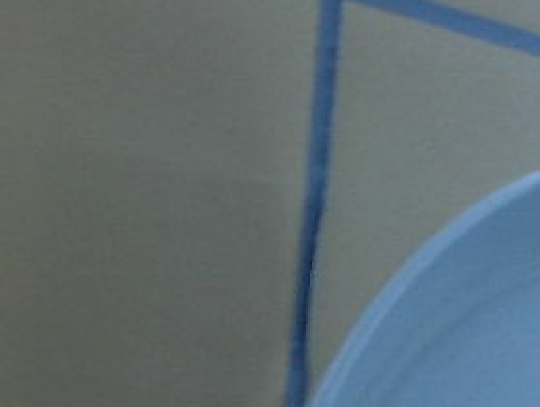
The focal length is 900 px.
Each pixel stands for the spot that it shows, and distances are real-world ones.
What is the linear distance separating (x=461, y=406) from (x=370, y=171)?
0.497 ft

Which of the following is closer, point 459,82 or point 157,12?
point 157,12

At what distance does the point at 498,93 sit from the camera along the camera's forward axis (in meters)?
0.375

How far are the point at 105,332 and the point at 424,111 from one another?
0.155 meters

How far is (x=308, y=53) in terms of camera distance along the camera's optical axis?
33.2cm

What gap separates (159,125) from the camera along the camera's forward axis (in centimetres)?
29.9

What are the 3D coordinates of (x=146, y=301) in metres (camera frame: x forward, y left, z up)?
(0.290, 0.040, -0.032)

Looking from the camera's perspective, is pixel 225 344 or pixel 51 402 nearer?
pixel 51 402

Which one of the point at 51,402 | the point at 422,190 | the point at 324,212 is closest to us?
the point at 51,402

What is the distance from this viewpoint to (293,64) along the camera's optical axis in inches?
12.91

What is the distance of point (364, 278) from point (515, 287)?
132mm

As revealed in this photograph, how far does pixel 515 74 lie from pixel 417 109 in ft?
0.179

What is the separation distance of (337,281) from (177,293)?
2.52 inches

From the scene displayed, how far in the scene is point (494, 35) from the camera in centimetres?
37.7

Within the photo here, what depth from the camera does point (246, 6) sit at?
1.053 feet

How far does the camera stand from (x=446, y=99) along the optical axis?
36.2 cm

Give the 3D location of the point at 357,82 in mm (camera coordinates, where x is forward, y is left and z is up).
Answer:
(341, -32, 45)

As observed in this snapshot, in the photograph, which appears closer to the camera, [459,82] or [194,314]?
[194,314]

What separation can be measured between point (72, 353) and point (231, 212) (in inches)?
2.89

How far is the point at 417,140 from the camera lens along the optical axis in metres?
0.353

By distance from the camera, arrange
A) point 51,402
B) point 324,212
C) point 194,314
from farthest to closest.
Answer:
1. point 324,212
2. point 194,314
3. point 51,402

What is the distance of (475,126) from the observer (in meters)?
0.367

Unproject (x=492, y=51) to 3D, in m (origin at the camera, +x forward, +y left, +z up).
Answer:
(0.376, -0.090, 0.062)
